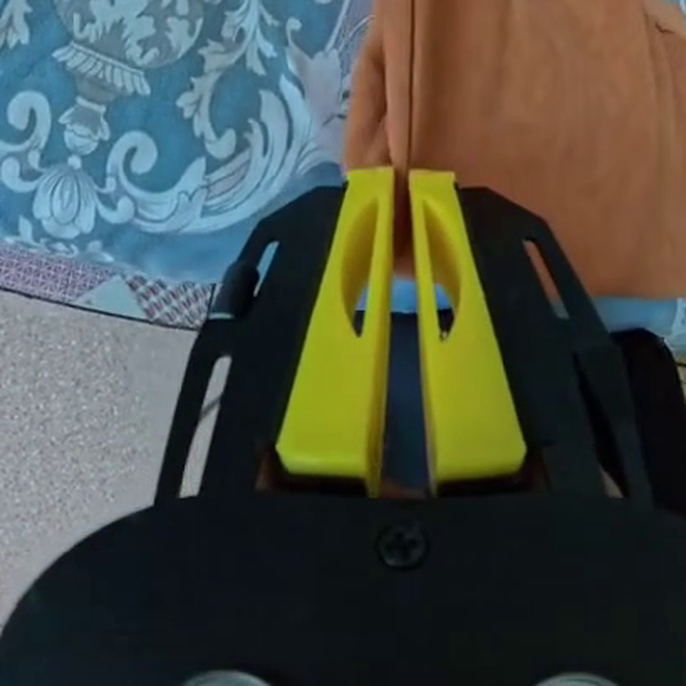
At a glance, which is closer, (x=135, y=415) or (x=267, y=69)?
(x=267, y=69)

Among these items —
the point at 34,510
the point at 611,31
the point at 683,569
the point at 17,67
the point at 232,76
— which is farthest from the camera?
the point at 34,510

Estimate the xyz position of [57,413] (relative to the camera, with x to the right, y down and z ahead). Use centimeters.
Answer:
(-53.7, 16.5, 83.6)

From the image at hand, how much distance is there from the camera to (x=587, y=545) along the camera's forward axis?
0.055m

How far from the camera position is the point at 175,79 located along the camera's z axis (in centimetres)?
21.7

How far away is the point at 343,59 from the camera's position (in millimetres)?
269

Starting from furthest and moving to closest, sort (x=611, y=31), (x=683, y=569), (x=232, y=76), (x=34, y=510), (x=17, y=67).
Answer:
(x=34, y=510), (x=611, y=31), (x=232, y=76), (x=17, y=67), (x=683, y=569)

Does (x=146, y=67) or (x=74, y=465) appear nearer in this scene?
(x=146, y=67)

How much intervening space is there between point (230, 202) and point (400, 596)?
234 mm

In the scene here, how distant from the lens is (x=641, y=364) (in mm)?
576

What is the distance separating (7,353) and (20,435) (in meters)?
0.160

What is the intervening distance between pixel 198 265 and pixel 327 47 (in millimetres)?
163

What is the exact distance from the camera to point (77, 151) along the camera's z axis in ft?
0.672

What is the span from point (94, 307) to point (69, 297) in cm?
5.0

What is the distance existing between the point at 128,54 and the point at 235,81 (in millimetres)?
64

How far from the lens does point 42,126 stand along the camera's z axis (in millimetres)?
192

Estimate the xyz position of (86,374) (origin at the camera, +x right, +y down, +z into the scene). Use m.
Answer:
(-0.482, 0.086, 0.849)

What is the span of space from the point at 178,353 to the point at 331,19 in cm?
78.4

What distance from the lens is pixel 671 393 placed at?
57.9 centimetres

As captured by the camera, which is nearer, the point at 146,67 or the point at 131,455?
the point at 146,67

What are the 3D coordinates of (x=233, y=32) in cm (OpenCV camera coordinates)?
(-7.0, -17.5, 23.1)

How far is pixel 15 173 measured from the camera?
0.647 feet

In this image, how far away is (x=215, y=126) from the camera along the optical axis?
0.773 ft
